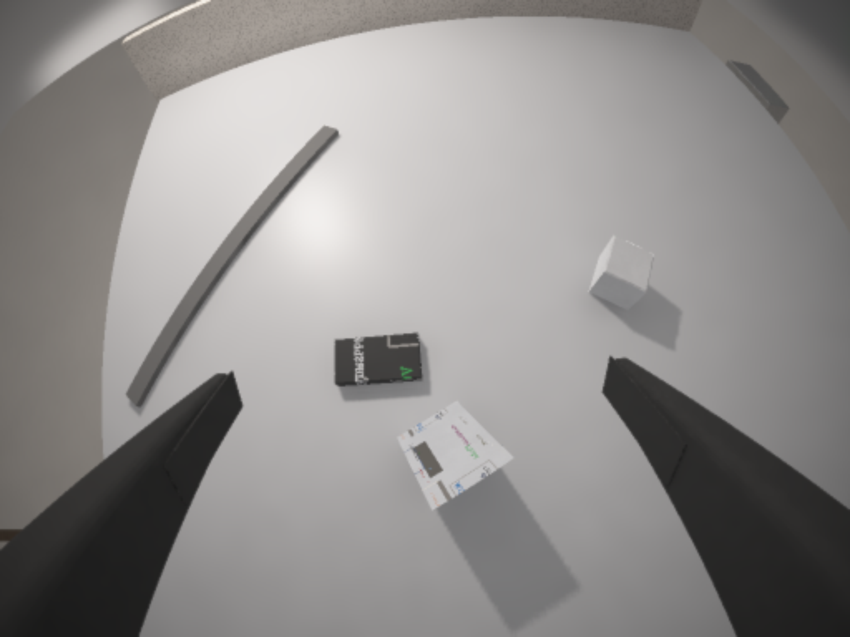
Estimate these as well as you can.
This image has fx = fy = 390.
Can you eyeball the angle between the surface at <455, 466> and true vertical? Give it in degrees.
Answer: 35
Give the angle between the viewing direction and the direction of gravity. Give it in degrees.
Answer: 21
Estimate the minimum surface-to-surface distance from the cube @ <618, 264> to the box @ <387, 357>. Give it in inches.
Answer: 5
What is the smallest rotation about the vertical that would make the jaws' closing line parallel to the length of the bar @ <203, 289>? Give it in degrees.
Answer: 59
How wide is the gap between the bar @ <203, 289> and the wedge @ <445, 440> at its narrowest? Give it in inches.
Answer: 7
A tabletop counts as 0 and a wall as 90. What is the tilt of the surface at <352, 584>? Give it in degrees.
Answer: 0
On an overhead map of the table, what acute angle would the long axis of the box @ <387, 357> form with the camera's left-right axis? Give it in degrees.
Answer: 5
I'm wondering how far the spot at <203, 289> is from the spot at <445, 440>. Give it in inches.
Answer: 9
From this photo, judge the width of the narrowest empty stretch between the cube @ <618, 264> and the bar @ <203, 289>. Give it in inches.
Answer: 10
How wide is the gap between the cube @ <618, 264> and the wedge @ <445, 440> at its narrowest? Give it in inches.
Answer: 5
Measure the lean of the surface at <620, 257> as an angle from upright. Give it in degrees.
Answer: 89
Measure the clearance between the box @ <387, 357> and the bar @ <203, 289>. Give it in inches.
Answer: 5
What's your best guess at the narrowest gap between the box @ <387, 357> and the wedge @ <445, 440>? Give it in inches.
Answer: 1
